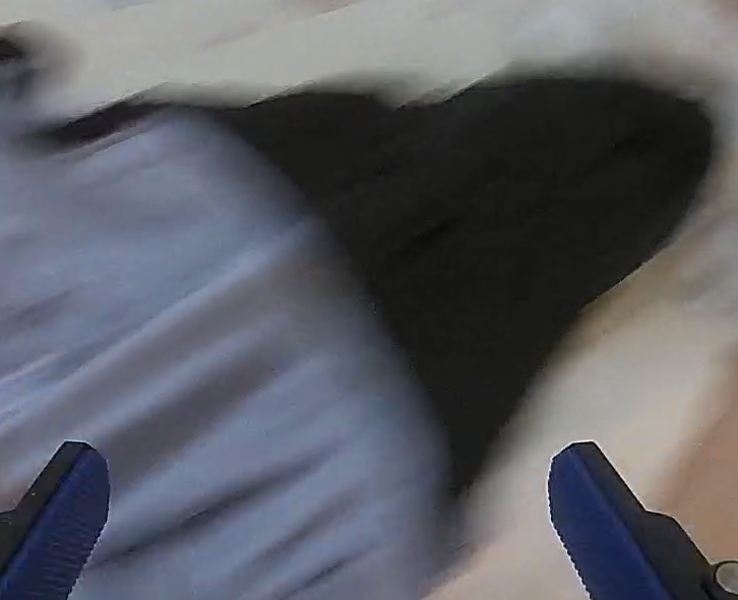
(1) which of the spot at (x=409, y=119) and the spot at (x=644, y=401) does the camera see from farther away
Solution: the spot at (x=409, y=119)
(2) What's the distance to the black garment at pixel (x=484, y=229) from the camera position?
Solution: 29.0 cm
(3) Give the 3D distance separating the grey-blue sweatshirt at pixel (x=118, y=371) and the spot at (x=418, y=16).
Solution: 30.3 cm
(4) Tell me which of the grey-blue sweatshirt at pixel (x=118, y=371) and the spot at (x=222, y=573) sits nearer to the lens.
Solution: the spot at (x=222, y=573)
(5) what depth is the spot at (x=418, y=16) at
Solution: 40.5 cm
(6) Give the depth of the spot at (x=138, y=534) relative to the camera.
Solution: 24.8 cm
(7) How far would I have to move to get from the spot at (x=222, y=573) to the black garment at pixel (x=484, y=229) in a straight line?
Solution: 19.2 cm
